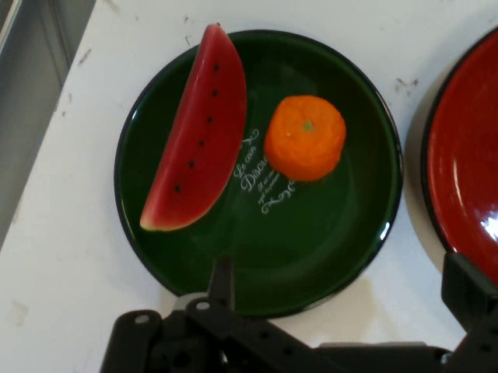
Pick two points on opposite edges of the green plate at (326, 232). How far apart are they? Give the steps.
Physical span ~ 18.0 cm
Opposite edges: (235, 253), (299, 35)
Span in the image = sqrt((299 - 235)**2 + (253 - 35)**2) = 227 px
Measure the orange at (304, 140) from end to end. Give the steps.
Physical span ~ 6.8 cm
Opposite edges: (292, 180), (318, 97)
Span in the image = sqrt((318 - 292)**2 + (180 - 97)**2) = 87 px
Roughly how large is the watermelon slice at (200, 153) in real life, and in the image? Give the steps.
Physical span ~ 14.0 cm
Opposite edges: (174, 230), (236, 49)
Span in the image = sqrt((236 - 174)**2 + (230 - 49)**2) = 191 px
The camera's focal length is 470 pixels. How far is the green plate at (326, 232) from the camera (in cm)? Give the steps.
Distance = focal length * physical span / span in the image = 470 * 18.0 / 227 = 37.3 cm
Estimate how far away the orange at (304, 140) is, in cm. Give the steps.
Distance = focal length * physical span / span in the image = 470 * 6.8 / 87 = 36.7 cm
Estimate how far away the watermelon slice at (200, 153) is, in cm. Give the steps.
Distance = focal length * physical span / span in the image = 470 * 14.0 / 191 = 34.5 cm
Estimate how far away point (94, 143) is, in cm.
42.0
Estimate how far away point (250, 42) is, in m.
0.38
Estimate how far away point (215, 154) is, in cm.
35.8
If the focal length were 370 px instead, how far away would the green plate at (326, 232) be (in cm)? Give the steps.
Distance = focal length * physical span / span in the image = 370 * 18.0 / 227 = 29.3 cm
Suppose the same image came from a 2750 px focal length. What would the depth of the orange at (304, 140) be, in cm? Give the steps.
Distance = focal length * physical span / span in the image = 2750 * 6.8 / 87 = 214.9 cm
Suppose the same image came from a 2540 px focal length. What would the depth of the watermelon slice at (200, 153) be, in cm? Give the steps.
Distance = focal length * physical span / span in the image = 2540 * 14.0 / 191 = 186.2 cm
